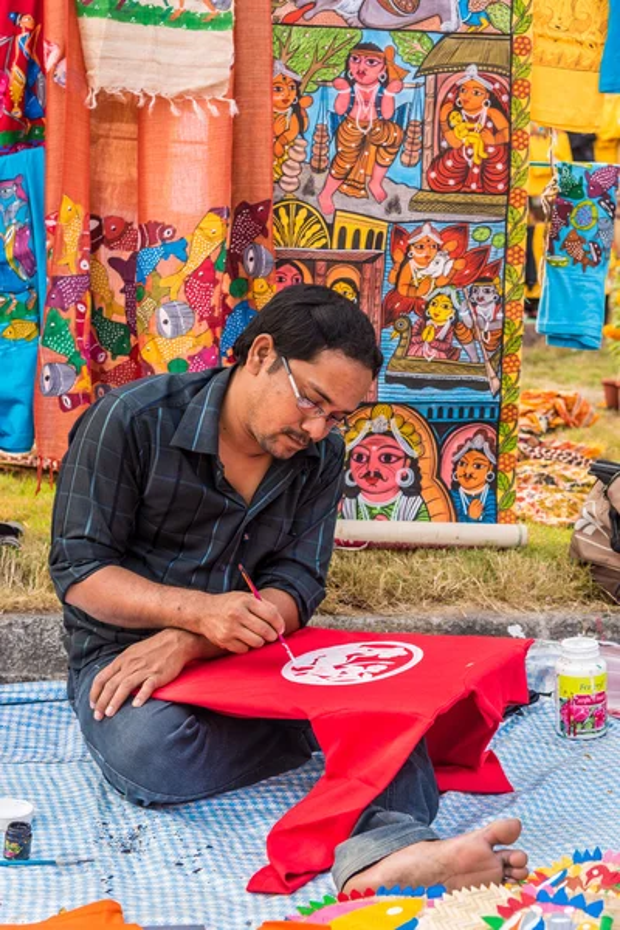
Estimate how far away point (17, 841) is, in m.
2.781
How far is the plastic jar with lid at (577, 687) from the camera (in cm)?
355.1
